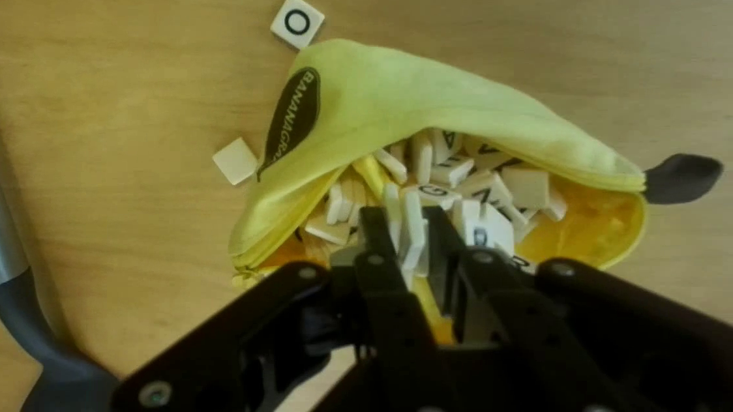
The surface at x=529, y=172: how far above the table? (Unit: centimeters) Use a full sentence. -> Relative to the table, the height of the surface at x=529, y=172 is 7.6 cm.
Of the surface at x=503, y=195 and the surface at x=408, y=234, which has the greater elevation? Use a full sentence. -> Of the surface at x=503, y=195 and the surface at x=408, y=234, the surface at x=408, y=234 is higher.
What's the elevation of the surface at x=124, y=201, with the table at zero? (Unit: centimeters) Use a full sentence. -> Measured up from the table, the surface at x=124, y=201 is at 0.0 cm.
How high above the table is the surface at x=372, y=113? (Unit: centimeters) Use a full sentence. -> Relative to the table, the height of the surface at x=372, y=113 is 8.1 cm.
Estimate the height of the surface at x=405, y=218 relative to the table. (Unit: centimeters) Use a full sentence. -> The surface at x=405, y=218 is 9.3 cm above the table.
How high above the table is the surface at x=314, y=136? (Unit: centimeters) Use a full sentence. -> Relative to the table, the height of the surface at x=314, y=136 is 8.0 cm.
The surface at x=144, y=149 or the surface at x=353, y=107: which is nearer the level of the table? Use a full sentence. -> The one that's lower is the surface at x=144, y=149.
